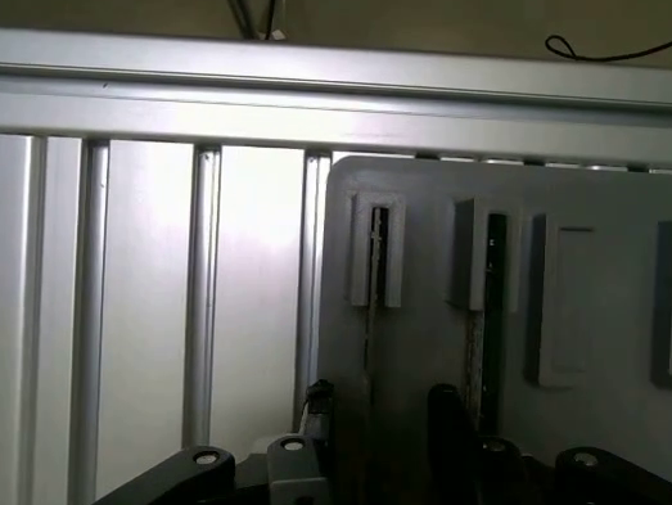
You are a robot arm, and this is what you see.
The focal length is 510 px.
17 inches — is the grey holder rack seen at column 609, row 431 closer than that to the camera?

Yes

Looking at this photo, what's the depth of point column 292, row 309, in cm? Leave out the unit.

18.2

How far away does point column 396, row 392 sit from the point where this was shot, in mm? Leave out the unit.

171

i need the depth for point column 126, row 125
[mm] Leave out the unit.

178

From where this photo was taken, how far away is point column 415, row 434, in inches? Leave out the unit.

6.8

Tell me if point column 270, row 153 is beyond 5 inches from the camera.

Yes

